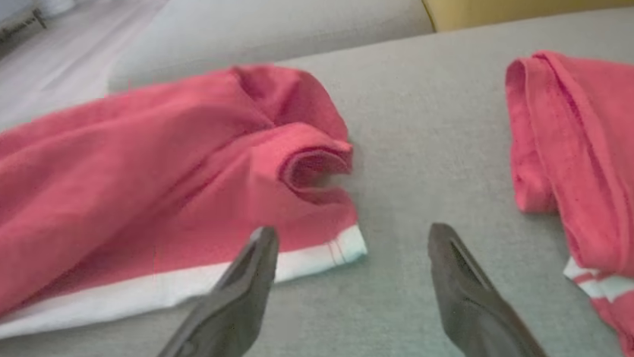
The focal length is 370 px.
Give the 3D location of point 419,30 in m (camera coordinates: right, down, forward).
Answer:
(0.159, -0.228, 0.583)

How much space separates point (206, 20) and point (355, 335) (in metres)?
0.63

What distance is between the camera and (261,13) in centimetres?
62.8

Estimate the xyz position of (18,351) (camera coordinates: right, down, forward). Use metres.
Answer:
(-0.162, 0.094, 0.204)

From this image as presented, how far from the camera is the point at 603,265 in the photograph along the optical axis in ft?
0.44

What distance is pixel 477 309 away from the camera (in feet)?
0.24

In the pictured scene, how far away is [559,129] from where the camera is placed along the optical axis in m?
0.17

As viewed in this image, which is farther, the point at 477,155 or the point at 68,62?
the point at 68,62

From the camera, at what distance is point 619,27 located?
321mm

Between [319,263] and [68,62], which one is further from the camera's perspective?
[68,62]

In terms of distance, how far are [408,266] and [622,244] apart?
0.292ft

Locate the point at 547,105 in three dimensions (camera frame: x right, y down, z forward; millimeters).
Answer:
(117, -37, 183)

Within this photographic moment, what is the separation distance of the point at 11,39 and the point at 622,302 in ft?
12.02

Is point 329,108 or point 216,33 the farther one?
point 216,33

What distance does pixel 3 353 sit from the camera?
0.673 ft

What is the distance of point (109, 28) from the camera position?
92.41 inches

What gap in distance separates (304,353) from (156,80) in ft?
1.90

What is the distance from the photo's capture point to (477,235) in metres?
0.18

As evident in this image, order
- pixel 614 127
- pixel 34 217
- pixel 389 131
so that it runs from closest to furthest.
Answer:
pixel 614 127 → pixel 34 217 → pixel 389 131

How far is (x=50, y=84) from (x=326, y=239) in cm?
208.3

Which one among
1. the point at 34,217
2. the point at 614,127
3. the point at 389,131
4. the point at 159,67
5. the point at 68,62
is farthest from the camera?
the point at 68,62

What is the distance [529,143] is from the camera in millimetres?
196

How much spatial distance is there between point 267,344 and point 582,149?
0.17 m
